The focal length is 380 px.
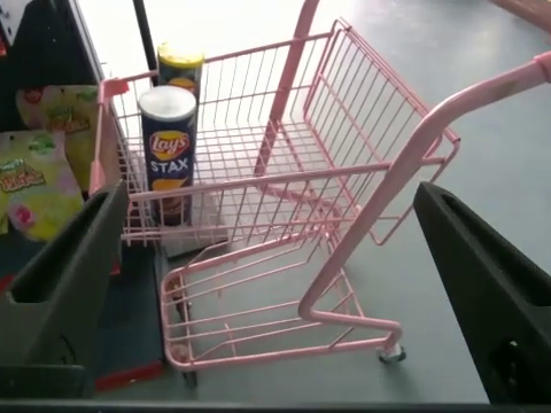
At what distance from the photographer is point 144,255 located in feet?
3.56

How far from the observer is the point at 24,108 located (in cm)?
65.2

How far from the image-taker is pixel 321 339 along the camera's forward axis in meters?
1.11

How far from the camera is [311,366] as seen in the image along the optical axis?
1067mm

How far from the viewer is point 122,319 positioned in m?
0.96

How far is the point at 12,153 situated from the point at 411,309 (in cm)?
113.5

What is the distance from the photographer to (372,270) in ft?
4.20

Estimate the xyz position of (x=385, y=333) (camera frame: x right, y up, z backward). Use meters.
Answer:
(0.307, -0.362, -1.100)

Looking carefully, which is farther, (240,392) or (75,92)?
(240,392)

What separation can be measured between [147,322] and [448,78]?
217.4 centimetres

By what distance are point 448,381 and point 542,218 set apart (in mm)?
808

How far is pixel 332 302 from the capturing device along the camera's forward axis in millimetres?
1196

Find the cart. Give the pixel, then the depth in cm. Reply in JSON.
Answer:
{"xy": [426, 137], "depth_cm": 42.7}

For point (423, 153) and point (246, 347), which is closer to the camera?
point (423, 153)

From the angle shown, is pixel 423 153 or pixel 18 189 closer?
pixel 423 153

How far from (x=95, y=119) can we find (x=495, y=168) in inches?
62.67

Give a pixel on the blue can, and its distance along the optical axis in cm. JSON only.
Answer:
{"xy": [167, 149], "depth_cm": 46.2}

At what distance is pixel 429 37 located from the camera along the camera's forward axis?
8.701ft

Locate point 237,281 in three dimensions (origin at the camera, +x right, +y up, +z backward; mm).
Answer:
(-128, -245, -1211)
